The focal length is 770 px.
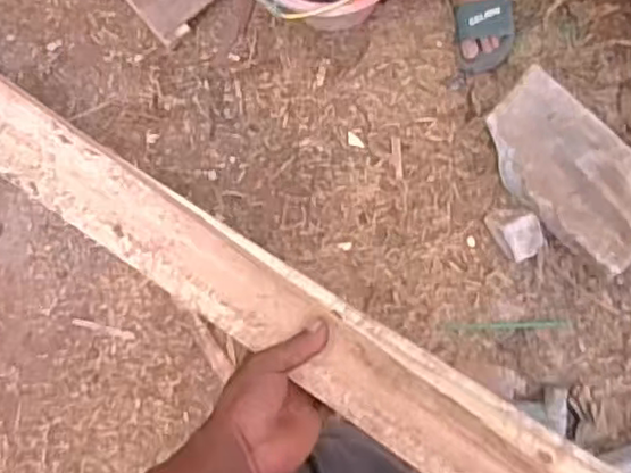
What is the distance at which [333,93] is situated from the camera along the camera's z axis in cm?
153.8

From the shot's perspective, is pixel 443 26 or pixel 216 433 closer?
pixel 216 433

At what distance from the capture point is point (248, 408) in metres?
0.567

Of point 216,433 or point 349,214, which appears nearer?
point 216,433

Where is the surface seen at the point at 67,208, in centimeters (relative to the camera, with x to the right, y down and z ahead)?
(-18.7, -2.2, 58.2)

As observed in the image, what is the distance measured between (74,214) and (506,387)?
3.334ft

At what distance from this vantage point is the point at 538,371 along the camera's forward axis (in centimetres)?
140.1

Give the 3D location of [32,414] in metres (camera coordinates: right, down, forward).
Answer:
(-0.510, 0.314, 1.437)

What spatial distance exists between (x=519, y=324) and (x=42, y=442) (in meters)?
0.885

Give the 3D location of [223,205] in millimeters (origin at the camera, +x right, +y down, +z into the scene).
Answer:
(-177, -64, 1485)

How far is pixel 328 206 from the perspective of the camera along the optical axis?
1480 mm

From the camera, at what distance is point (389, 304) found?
1446mm

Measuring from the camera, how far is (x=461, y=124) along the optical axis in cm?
152.0

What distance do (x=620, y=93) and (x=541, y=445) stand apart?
712 mm

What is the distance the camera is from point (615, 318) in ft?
4.675

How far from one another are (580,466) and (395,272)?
45.7 cm

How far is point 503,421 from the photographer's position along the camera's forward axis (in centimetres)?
122.3

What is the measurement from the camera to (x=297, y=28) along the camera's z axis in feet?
5.118

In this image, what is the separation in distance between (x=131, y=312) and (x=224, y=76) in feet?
1.624

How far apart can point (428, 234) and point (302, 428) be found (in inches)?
36.37
